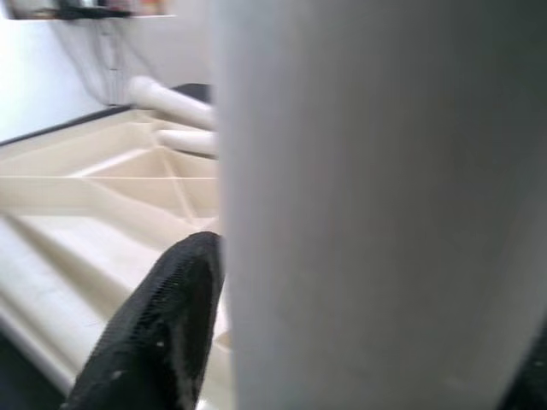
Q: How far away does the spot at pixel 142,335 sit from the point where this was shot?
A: Close to 6 centimeters.
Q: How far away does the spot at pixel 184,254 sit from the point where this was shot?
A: Close to 8 centimeters.
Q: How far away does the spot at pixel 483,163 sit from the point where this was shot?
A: Close to 5 centimeters.
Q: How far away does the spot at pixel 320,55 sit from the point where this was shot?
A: Close to 5 centimeters.
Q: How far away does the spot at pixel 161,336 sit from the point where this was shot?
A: Close to 6 centimeters.
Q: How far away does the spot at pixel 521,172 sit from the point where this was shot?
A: Close to 5 centimeters.
